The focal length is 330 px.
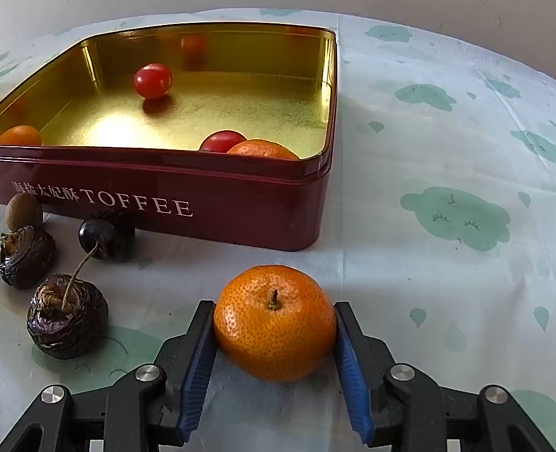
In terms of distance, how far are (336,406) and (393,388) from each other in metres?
0.04

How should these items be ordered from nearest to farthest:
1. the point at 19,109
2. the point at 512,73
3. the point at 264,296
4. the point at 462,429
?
the point at 462,429 → the point at 264,296 → the point at 19,109 → the point at 512,73

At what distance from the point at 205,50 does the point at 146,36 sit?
5.9 centimetres

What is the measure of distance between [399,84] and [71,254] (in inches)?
11.38

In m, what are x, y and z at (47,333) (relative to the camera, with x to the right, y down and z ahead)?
(-0.089, 0.041, 0.099)

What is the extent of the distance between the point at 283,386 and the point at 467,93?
1.035 ft

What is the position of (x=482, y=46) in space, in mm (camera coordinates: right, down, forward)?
(394, -345, 468)

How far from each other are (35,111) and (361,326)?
284 mm

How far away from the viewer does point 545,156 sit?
0.709ft

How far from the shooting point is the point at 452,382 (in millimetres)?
109

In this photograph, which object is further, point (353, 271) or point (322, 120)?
point (322, 120)

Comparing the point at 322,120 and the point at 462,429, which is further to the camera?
the point at 322,120

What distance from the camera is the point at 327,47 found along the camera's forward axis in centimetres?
22.5

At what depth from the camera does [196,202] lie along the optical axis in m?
0.13

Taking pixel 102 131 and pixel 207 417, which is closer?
pixel 207 417

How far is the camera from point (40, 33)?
22.30 inches

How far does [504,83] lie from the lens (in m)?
0.31

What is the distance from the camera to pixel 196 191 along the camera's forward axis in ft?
0.42

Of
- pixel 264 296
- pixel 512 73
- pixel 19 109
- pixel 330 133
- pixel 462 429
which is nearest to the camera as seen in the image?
pixel 462 429

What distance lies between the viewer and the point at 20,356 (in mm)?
107

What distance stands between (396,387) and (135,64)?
32.1 cm

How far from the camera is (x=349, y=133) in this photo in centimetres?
21.1

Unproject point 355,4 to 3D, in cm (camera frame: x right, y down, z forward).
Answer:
(13.9, -39.6, 47.7)
